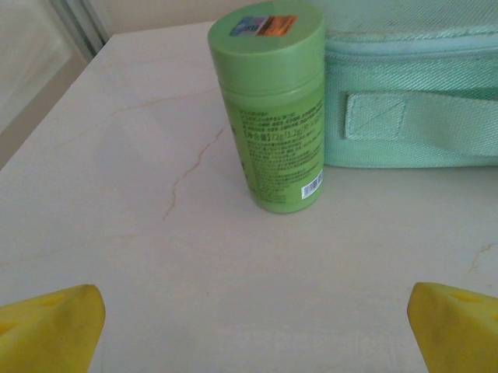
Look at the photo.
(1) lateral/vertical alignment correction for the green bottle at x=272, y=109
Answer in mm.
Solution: 8 millimetres right; 45 millimetres up
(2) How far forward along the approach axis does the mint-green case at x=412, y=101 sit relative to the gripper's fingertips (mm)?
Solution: 88 millimetres
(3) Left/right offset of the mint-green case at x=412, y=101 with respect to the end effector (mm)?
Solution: 80 millimetres right
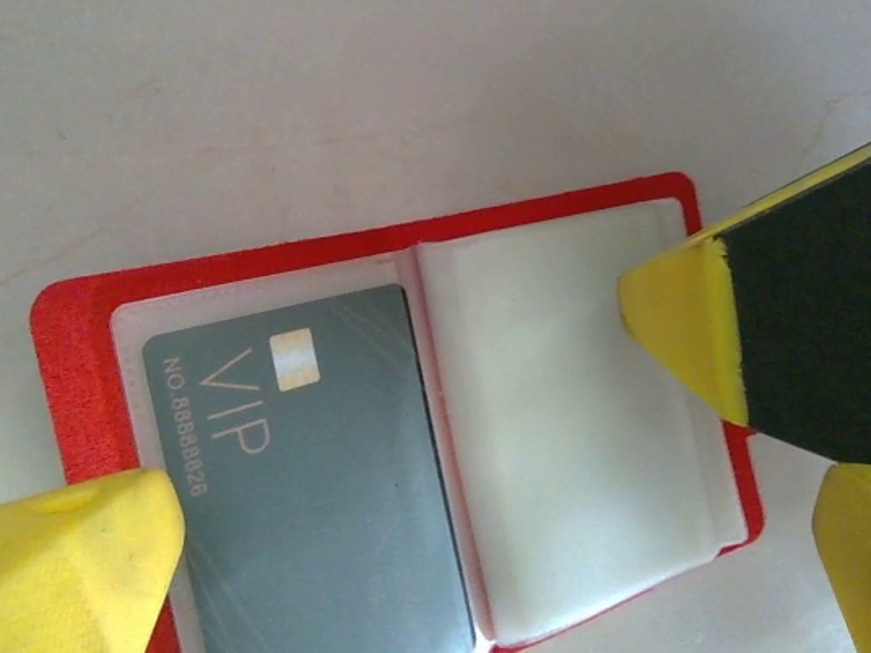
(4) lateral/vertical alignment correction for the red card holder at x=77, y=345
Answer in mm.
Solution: 77 millimetres left; 7 millimetres up
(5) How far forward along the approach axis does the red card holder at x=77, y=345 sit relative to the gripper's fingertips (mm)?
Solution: 30 millimetres
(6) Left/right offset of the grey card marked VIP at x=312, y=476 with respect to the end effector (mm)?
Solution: 36 millimetres left
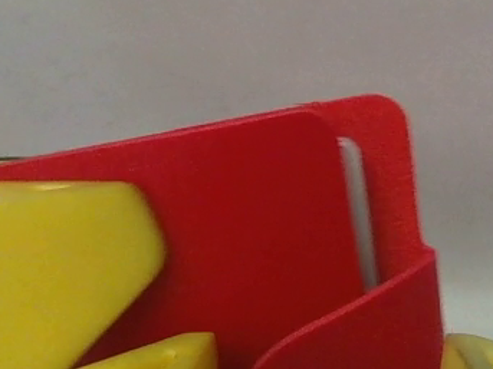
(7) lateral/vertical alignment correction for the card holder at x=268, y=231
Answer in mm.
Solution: 10 millimetres left; 21 millimetres up
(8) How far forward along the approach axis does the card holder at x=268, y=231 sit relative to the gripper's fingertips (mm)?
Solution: 7 millimetres
